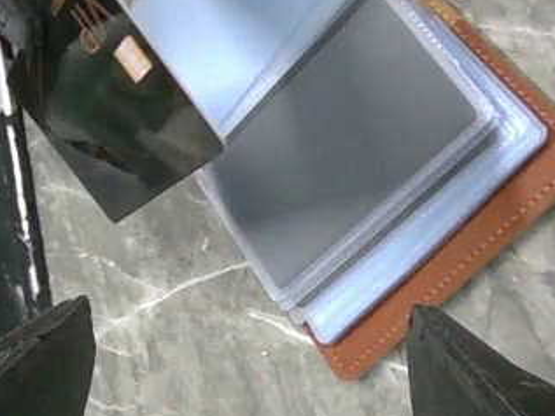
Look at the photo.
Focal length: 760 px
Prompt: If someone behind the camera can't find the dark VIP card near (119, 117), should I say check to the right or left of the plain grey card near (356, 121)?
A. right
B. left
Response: B. left

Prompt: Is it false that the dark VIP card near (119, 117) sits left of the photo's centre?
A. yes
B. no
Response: B. no

